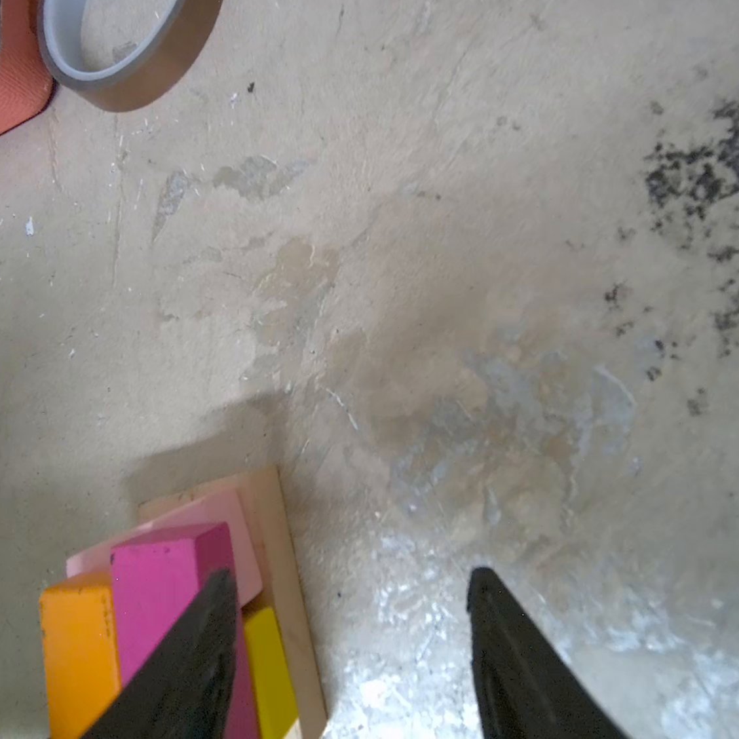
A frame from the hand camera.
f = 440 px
remaining TCP advance to the tower at (158, 586) = 1.1 centimeters
the tower at (158, 586) side relative to gripper (left/right) = left
